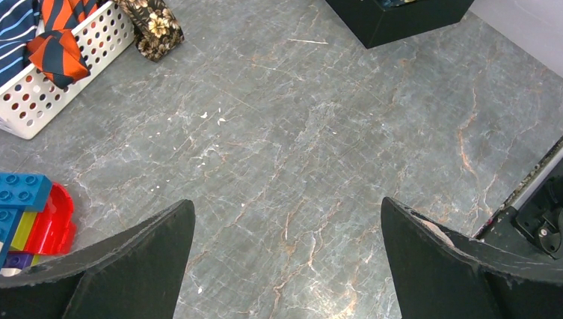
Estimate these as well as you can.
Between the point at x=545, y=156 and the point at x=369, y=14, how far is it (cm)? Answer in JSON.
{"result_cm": 36.0}
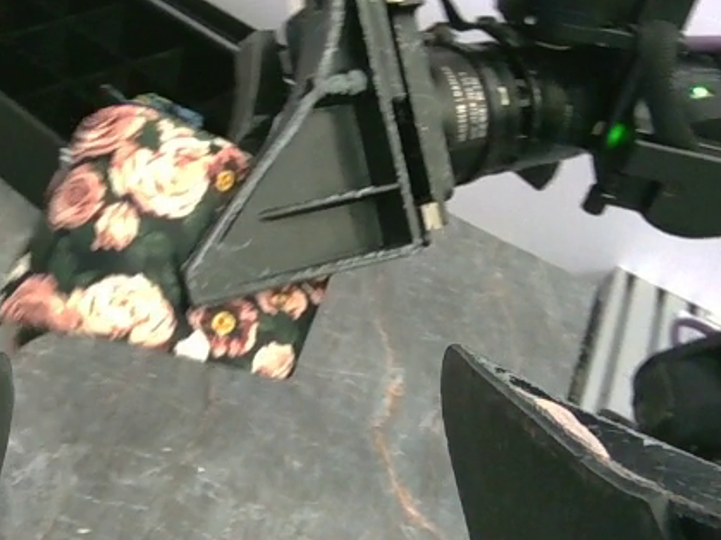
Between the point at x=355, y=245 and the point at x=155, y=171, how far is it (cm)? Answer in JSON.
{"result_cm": 7.5}
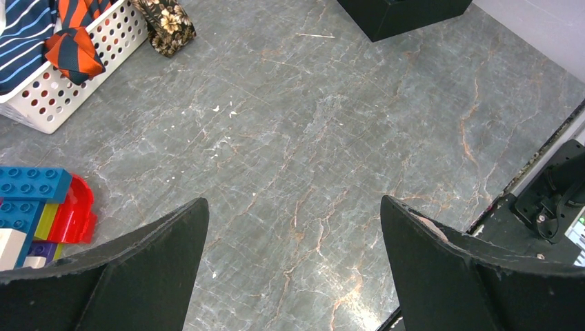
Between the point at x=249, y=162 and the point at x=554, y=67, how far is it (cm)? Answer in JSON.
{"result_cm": 62.3}
